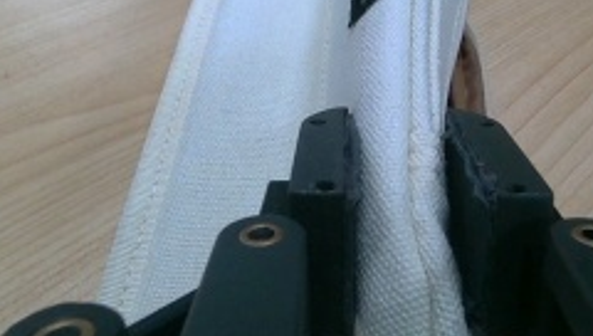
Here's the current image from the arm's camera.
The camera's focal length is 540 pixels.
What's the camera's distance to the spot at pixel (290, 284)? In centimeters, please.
6.7 cm

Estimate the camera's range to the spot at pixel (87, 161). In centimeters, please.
19.7 cm

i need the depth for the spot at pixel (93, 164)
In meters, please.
0.196 m

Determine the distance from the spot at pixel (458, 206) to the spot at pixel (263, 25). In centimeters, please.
14.6 cm

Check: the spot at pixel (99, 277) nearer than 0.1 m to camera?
no

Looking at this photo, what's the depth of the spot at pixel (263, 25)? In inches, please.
8.5 in

